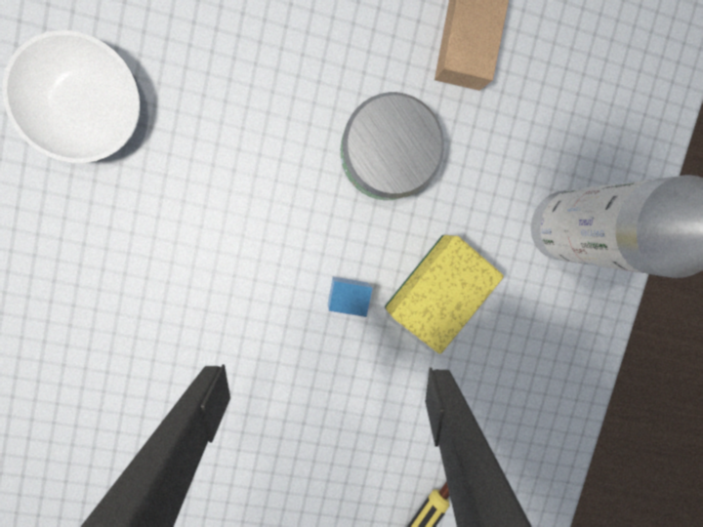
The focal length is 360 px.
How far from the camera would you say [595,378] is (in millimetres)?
373

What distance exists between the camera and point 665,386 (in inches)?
51.75

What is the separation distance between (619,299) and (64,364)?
0.530 metres

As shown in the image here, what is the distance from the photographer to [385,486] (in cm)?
36.2

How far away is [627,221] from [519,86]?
0.165 meters

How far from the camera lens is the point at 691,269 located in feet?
0.752

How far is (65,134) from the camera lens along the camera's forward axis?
0.290 meters

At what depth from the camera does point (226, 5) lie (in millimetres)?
297

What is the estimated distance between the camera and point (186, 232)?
1.030ft

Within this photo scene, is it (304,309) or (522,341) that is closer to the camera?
(304,309)

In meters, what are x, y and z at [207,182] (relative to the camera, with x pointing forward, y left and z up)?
(0.311, 0.125, 0.071)

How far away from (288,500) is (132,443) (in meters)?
0.156

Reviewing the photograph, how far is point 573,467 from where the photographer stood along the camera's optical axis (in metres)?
0.383

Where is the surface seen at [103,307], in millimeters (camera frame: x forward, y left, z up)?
(313, 217, -39)

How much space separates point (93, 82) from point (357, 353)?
321 millimetres

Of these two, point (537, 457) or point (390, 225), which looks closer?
point (390, 225)

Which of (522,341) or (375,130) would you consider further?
(522,341)
